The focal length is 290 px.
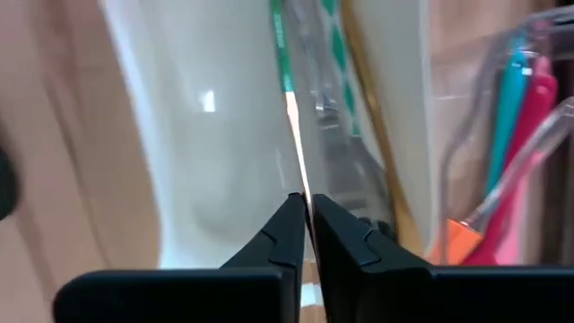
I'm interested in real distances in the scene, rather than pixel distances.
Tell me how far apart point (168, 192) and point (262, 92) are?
0.309ft

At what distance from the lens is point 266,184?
0.687 feet

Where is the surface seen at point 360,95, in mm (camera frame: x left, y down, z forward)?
(-42, -36, 166)

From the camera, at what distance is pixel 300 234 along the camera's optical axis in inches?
2.89

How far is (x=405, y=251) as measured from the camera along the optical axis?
0.065 meters

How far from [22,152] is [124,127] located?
0.063 metres

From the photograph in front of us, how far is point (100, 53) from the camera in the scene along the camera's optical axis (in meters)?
0.179

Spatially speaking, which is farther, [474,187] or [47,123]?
[474,187]

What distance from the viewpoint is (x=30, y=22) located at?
0.559 ft

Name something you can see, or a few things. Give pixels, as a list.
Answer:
- thin utensil (300, 170)

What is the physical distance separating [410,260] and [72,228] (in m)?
0.221

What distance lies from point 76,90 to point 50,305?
0.153 m

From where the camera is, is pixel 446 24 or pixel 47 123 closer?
pixel 47 123

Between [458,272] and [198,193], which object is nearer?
[458,272]

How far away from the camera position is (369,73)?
16.4cm

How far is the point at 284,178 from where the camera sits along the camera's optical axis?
211mm

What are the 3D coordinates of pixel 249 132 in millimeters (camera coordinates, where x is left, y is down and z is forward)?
(24, -18, 201)

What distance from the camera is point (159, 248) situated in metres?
0.210
